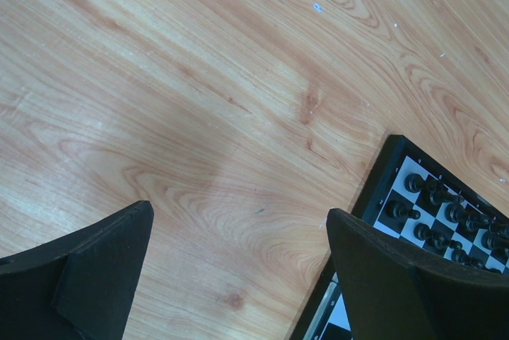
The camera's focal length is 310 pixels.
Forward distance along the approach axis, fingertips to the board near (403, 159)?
I'd say 10.3cm.
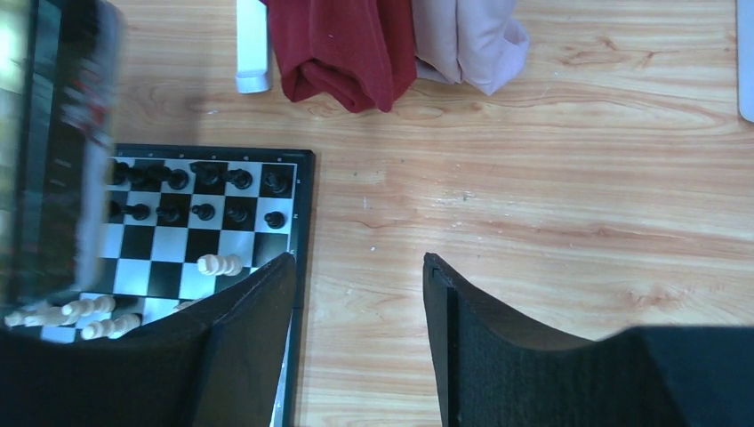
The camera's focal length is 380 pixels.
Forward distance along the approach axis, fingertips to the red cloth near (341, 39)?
I'd say 16.0cm.
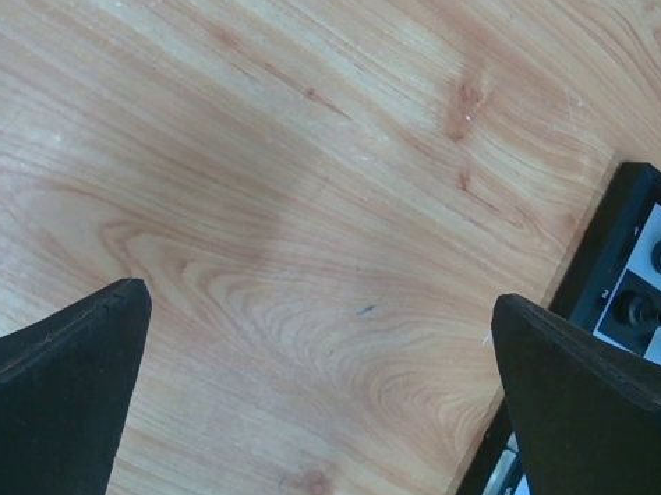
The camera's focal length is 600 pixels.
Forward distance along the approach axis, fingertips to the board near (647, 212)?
I'd say 9.8cm.
